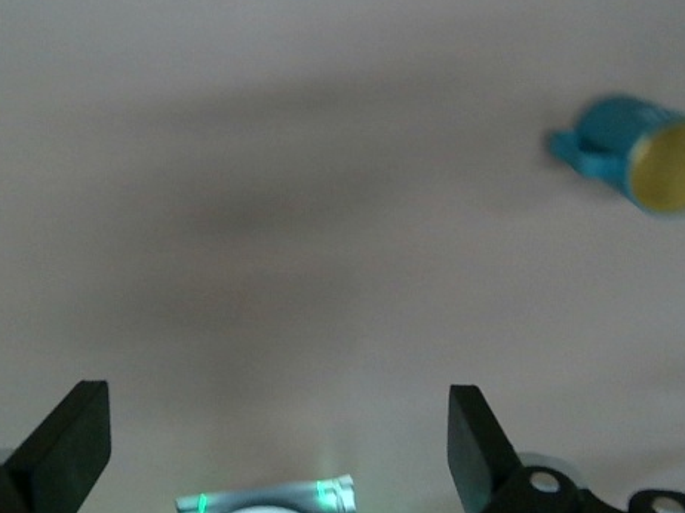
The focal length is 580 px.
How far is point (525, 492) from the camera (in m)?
0.10
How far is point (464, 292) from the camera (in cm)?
55.6
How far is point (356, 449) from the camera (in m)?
0.61
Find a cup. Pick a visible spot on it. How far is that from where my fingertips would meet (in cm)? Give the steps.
Where the fingertips would meet: pixel (281, 394), depth ≈ 16.4 cm
Cup: pixel (663, 178), depth ≈ 45.1 cm
Forward = object depth − fingertip depth = 45.1 − 16.4 = 28.7 cm
Right of the fingertips ≈ 28.4 cm
Down from the fingertips ≈ -6.1 cm
Straight-line distance = √(forward² + right² + down²) = √(28.7² + 28.4² + (-6.1)²) = 40.8 cm
